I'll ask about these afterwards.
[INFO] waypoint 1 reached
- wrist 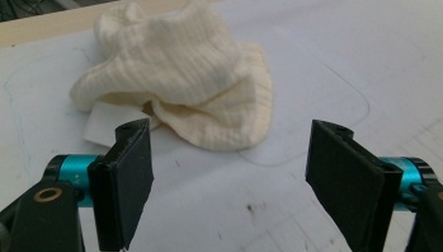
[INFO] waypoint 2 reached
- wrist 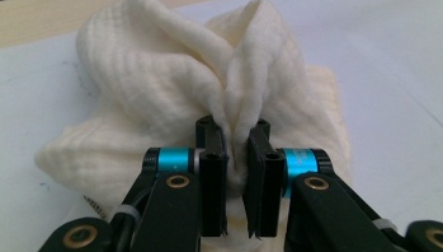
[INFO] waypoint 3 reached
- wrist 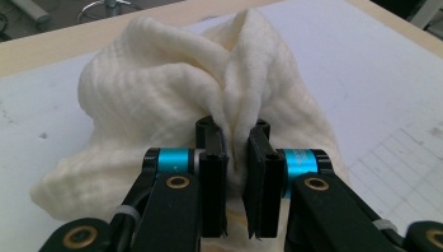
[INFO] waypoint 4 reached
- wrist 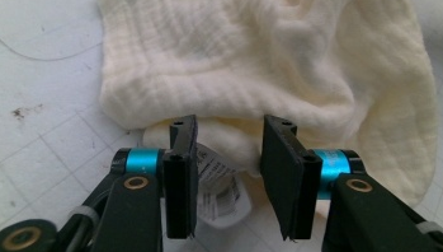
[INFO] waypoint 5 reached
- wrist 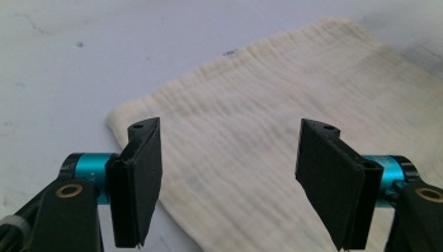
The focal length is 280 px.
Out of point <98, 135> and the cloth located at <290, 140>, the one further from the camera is the cloth located at <290, 140>.
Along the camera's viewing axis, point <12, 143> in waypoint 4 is 12 cm out.
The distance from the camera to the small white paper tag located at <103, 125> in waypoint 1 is 19 cm.
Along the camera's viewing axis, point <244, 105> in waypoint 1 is 21 cm out.
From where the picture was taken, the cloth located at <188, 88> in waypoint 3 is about 11 cm away.
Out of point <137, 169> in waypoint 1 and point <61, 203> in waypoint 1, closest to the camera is point <61, 203> in waypoint 1.
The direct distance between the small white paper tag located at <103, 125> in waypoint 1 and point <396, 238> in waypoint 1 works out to 21 cm.
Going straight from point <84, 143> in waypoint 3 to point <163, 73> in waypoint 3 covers 16 cm.
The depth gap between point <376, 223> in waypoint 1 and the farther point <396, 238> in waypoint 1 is 11 cm.
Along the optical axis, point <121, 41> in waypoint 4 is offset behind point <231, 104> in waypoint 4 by 5 cm.
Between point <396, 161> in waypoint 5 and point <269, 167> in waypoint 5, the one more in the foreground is point <396, 161> in waypoint 5.
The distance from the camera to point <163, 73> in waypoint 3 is 11 cm.
